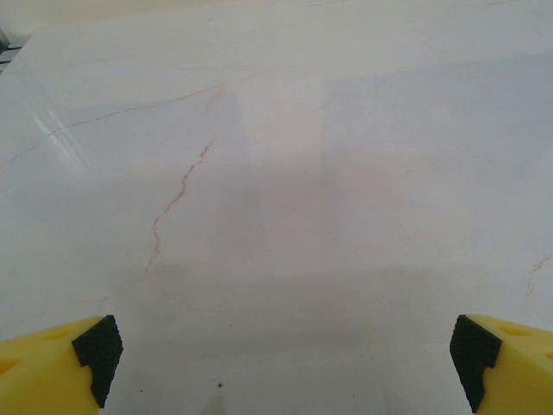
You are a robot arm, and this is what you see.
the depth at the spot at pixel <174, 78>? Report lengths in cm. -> about 28.0 cm
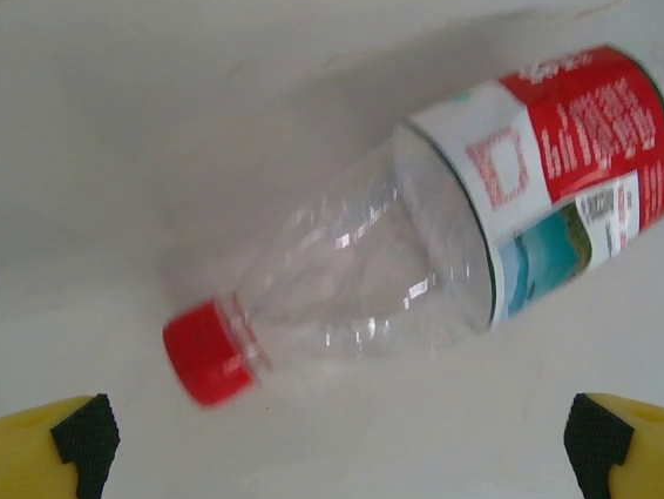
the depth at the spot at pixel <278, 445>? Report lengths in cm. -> about 16.7 cm
